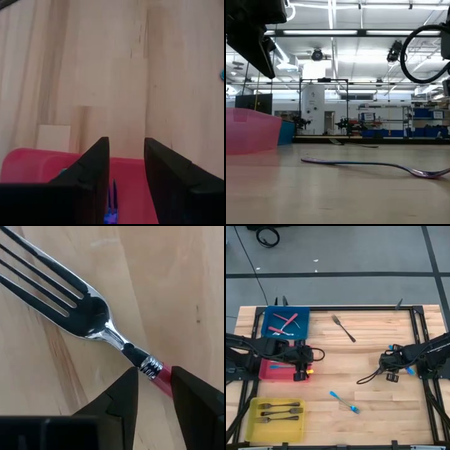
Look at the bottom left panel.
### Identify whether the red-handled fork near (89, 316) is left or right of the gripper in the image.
left

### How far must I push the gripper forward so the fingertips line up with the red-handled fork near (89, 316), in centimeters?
0.9

